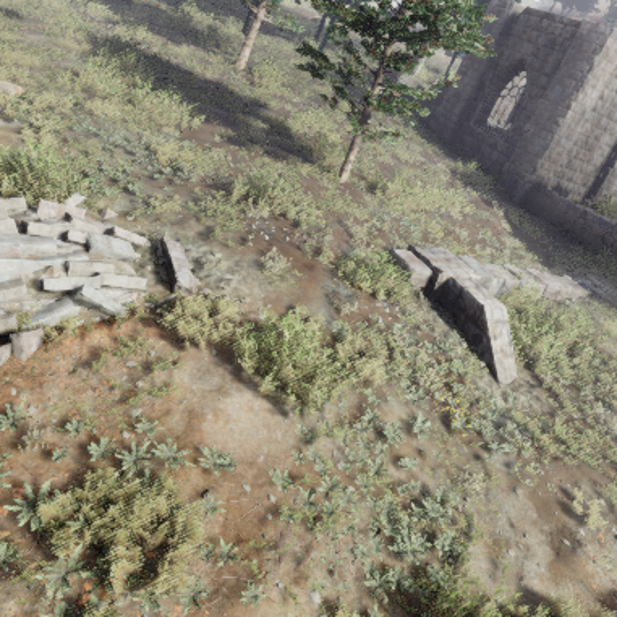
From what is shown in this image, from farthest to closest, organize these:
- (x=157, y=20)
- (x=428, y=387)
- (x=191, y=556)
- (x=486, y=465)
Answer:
(x=157, y=20)
(x=428, y=387)
(x=486, y=465)
(x=191, y=556)

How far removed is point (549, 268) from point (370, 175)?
6161mm

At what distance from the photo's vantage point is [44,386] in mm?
6246

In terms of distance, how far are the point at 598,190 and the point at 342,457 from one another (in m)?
20.6

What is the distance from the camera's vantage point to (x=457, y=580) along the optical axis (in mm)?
5715

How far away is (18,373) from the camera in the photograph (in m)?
6.27

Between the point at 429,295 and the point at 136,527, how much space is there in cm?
739

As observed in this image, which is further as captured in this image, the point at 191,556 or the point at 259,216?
the point at 259,216

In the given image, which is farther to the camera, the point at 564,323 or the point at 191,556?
the point at 564,323

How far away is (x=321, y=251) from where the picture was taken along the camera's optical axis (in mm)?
10317

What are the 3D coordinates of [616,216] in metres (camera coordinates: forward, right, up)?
(21.35, 13.55, 4.10)

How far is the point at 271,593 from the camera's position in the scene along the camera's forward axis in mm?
5340

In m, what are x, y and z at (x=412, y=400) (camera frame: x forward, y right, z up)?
(8.14, 1.64, -1.39)

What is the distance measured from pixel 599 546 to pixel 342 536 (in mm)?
3874

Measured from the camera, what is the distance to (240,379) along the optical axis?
7189mm

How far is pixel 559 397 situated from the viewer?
9.74 m

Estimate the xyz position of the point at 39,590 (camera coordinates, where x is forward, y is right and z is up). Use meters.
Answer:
(4.77, -2.19, -2.28)

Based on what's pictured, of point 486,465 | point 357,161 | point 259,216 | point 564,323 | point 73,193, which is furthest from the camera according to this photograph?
point 357,161

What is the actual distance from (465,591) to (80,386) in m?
5.02

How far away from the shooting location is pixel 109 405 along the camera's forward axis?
6.32 m

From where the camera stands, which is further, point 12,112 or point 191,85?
point 191,85

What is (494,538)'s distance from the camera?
6.87 metres

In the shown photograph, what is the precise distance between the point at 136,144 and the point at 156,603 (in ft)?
30.9
